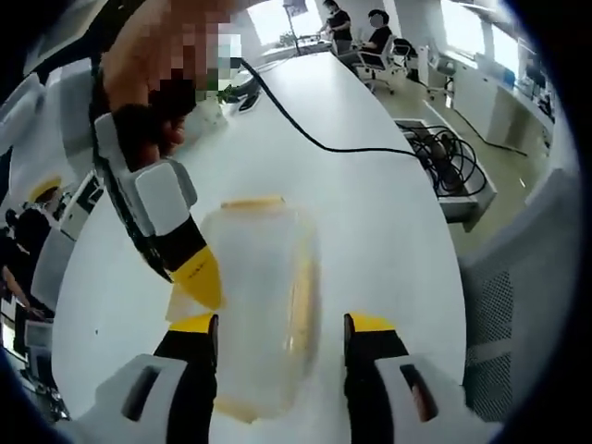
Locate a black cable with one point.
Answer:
(322,145)

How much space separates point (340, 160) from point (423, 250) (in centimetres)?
18.3

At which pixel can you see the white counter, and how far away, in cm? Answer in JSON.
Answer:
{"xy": [370, 203], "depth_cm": 23.5}

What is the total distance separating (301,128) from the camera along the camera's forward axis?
0.37m

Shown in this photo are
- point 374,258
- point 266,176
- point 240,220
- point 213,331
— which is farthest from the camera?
point 266,176

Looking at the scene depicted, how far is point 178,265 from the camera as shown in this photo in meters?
0.08

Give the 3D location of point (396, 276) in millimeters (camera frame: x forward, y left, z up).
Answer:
(178, -108, -54)

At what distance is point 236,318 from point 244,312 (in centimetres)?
1.3

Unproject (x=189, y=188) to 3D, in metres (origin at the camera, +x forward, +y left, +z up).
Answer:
(0.093, 0.054, 0.019)

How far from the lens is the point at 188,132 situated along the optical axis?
1.566 ft

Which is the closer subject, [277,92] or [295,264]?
[295,264]

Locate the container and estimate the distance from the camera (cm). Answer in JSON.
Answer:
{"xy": [264, 296], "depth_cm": 20.1}

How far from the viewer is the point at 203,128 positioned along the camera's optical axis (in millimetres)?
500

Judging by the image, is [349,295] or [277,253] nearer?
[349,295]

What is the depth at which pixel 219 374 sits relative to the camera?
157 mm

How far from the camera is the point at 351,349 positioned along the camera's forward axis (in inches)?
3.05

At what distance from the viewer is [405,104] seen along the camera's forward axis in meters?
1.62

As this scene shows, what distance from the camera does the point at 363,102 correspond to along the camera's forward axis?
399 mm

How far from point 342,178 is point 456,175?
0.30m

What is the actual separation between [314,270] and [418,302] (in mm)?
117
